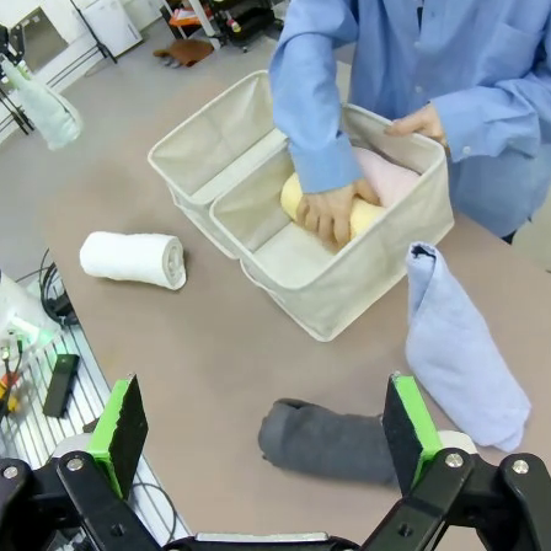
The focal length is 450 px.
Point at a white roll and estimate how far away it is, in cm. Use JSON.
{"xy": [145, 256], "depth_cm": 72.5}
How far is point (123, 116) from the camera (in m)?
3.055
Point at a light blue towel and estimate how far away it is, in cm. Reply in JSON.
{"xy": [454, 357], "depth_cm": 43.0}
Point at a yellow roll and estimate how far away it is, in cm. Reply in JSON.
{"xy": [360, 209], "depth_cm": 60.8}
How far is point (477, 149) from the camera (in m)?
0.513
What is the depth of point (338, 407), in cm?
55.2
